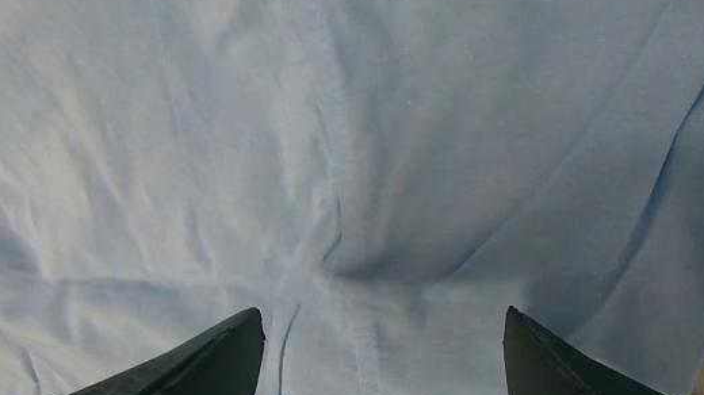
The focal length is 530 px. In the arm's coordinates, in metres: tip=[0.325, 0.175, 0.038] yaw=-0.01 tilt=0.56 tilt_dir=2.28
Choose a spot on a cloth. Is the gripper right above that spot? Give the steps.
Cloth: at (375, 140)
Going straight down, the gripper lands at: (409, 288)
Error right in the picture ≈ -0.010 m
Error up in the picture ≈ 0.046 m
Picture right, in the arm's axes = (cos(yaw), sin(yaw)) = (cos(-0.01), sin(-0.01)) = (1.000, -0.010)
Picture up, in the arm's axes = (-sin(yaw), cos(yaw)) = (0.010, 1.000)
Move = error right × picture right + error up × picture up = -0.010 × (1.000, -0.010) + 0.046 × (0.010, 1.000) = (-0.010, 0.046) m
Goal = tip + move = (0.325, 0.175) + (-0.010, 0.046) = (0.315, 0.221) m
Distance to move = √((-0.010)² + 0.046²) = 0.047 m
Lined up (within 0.02 m)? 0.047 ≥ 0.02, so no
